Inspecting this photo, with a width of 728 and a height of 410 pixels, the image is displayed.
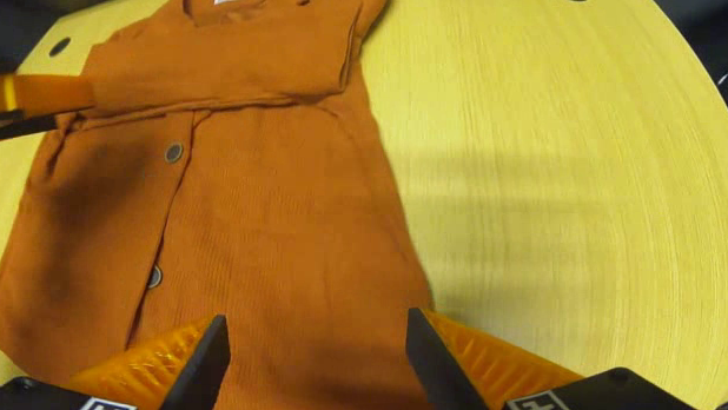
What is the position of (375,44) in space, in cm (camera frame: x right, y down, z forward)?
(1.5, -18.2, 34.9)

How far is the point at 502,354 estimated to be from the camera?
0.114 m

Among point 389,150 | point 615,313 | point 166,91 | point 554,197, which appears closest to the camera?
point 615,313

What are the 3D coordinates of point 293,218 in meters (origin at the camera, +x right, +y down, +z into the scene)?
(-0.050, 0.012, 0.269)

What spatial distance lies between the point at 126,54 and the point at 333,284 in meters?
0.426

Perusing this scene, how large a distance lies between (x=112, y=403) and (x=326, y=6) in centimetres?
41.9

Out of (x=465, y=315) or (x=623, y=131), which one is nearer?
(x=465, y=315)

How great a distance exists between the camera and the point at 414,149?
0.289 meters

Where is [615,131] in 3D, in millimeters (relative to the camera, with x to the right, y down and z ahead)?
(218, -61, 267)

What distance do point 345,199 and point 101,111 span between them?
0.303 m

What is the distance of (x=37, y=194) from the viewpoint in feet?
1.014

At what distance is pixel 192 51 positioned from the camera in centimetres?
36.1

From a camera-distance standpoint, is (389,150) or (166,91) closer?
(389,150)

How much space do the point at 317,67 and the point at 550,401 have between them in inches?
12.89

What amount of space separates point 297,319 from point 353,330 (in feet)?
0.124

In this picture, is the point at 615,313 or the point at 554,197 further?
the point at 554,197

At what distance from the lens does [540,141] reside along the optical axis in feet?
0.903

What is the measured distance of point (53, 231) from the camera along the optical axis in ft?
0.947

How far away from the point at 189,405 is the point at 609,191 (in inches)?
11.65

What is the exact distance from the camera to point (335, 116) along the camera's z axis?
12.00 inches

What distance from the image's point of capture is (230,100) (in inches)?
12.54

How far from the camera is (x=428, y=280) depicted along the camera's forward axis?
0.245 m

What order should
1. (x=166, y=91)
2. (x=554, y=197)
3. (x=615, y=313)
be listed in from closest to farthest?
1. (x=615, y=313)
2. (x=554, y=197)
3. (x=166, y=91)
